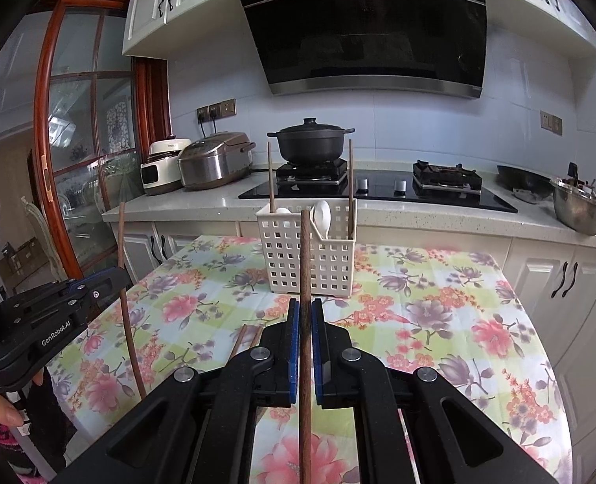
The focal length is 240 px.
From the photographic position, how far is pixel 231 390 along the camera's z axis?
0.058m

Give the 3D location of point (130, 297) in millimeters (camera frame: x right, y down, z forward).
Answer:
(-367, 119, 428)

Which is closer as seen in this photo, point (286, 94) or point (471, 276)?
point (471, 276)

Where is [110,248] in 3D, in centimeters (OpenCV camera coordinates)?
(-105.9, 3.1, 106.8)

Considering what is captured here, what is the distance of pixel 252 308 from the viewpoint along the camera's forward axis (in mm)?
387

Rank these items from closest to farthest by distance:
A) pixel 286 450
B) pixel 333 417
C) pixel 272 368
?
1. pixel 272 368
2. pixel 286 450
3. pixel 333 417

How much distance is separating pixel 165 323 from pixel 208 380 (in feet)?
1.186

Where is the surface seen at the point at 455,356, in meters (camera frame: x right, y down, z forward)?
(0.206, 0.149, 0.244)

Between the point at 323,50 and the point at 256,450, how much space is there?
42.56 inches

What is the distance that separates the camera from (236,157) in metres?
0.922

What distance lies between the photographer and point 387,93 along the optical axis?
0.850 m

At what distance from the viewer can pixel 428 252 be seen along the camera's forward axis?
50.0 cm

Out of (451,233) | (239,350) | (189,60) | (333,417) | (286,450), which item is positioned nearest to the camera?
(286,450)

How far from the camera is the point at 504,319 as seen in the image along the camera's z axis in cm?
27.3

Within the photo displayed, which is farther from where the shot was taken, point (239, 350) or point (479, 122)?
point (479, 122)

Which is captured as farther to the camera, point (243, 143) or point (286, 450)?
point (243, 143)

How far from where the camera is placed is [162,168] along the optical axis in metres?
0.935

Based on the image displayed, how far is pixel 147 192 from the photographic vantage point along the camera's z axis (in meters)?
0.995

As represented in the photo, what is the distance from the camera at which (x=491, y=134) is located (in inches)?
29.51

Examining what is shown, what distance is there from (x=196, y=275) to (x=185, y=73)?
127.0 centimetres

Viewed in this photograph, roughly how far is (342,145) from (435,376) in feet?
2.619

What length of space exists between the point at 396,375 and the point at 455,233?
521 millimetres

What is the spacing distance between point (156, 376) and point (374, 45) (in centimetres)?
108.7
